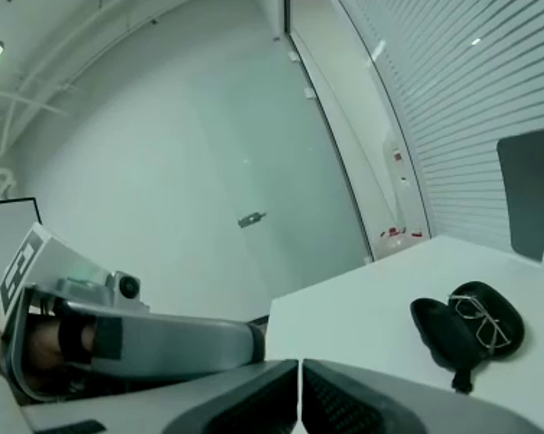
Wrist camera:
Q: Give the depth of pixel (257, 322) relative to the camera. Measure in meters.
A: 1.559 m
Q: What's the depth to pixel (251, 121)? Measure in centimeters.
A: 147.5 cm
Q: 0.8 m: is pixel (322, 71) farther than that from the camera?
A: Yes
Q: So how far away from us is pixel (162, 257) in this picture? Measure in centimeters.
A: 166.7 cm
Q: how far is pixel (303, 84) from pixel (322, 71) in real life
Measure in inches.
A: 14.5 in
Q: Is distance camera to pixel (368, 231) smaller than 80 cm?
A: No
